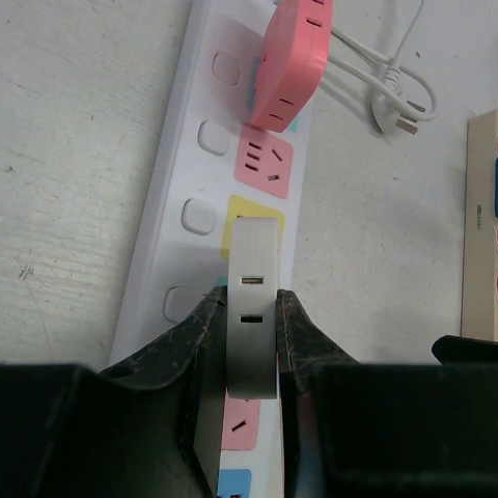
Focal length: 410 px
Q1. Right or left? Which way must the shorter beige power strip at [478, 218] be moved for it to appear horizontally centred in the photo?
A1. Left

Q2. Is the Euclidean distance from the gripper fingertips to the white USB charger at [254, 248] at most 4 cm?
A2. Yes

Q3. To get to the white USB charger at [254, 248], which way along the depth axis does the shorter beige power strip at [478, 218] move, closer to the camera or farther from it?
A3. Closer

